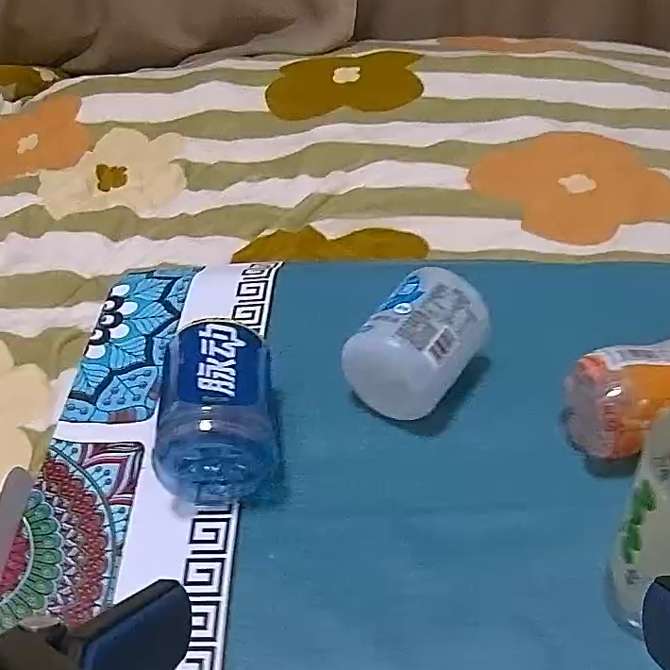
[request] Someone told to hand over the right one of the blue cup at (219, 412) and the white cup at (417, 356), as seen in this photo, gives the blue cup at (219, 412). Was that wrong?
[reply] yes
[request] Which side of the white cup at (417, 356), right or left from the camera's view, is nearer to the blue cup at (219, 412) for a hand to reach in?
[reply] left
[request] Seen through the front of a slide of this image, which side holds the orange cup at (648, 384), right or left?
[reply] right
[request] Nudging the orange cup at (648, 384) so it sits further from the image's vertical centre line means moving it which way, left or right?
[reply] right
